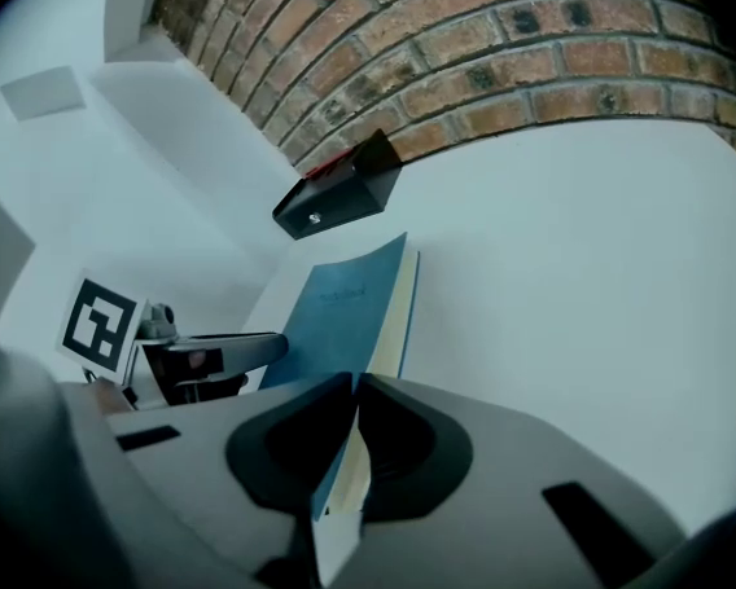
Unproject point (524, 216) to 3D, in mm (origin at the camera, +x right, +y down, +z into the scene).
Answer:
(137, -66, 138)

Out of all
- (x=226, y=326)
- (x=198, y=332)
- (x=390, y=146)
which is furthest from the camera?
(x=226, y=326)

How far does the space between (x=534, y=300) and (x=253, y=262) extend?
0.46 meters

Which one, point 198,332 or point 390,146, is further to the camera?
point 198,332

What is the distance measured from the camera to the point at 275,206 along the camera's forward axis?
1.294 ft

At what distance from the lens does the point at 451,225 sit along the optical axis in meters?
0.18

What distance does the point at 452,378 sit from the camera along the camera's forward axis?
117mm

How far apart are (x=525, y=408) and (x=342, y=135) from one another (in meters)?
0.44

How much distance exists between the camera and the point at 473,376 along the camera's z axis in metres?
0.11

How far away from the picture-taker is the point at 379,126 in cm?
26.8

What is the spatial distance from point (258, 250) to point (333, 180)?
0.24 m

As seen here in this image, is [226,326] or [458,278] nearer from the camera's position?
[458,278]

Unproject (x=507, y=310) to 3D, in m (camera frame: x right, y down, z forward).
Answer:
(0.094, 0.012, 0.117)

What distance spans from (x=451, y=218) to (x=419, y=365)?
15.0 centimetres

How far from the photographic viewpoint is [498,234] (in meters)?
0.15

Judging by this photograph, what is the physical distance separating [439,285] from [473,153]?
0.742 feet

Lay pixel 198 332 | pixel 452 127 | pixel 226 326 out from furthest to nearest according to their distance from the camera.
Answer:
pixel 226 326
pixel 198 332
pixel 452 127

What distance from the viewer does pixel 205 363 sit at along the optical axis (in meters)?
0.11

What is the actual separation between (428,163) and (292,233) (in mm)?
305

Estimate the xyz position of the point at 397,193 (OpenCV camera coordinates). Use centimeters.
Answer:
(4.6, -15.4, 27.6)

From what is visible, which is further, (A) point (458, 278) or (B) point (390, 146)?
(B) point (390, 146)

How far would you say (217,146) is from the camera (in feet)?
0.90

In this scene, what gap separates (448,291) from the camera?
0.15m
